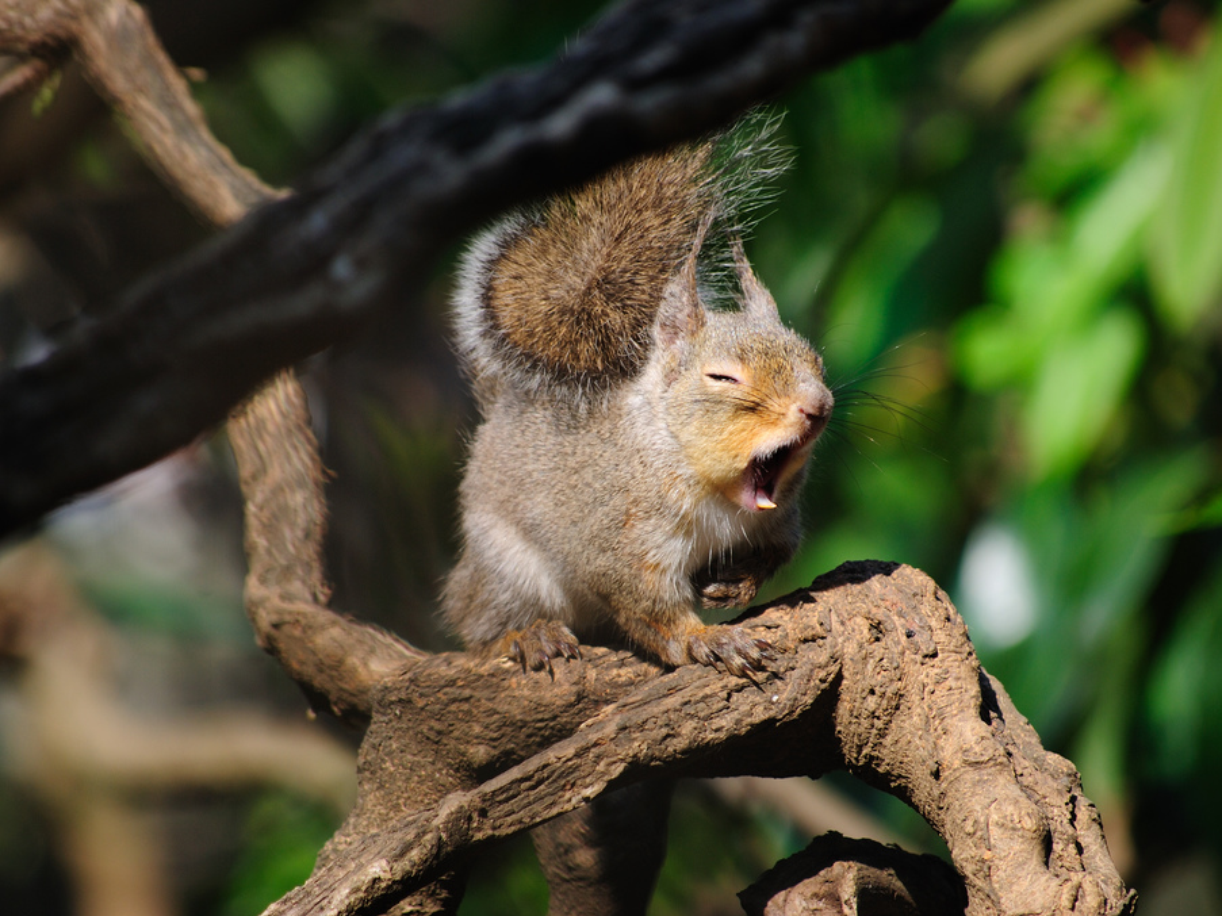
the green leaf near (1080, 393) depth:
30.2in
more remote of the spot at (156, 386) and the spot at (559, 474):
the spot at (559, 474)
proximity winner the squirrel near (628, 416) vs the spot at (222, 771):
the squirrel near (628, 416)
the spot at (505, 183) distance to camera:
12.0in
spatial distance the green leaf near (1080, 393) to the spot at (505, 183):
20.4in
